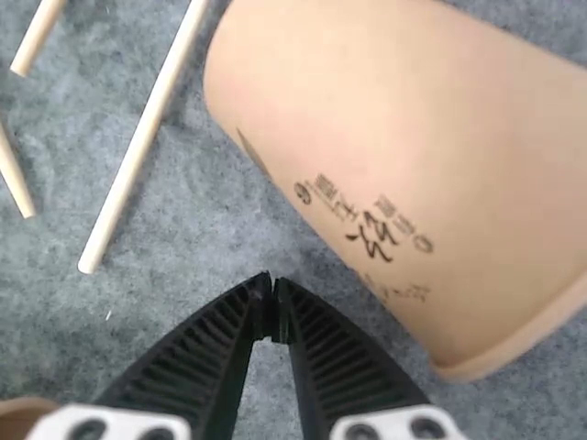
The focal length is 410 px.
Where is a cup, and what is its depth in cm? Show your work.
Position in the image: (414, 165)
Edge pixels: (318, 234), (531, 45)
Size in pixels = sqrt((531 - 318)**2 + (234 - 45)**2) = 285 px
True size ~ 5.7 cm
Distance = focal length * true size / size in pixels = 410 * 5.7 / 285 = 8.2 cm
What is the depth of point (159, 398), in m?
0.080
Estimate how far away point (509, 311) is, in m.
0.069
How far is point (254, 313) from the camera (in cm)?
11.1
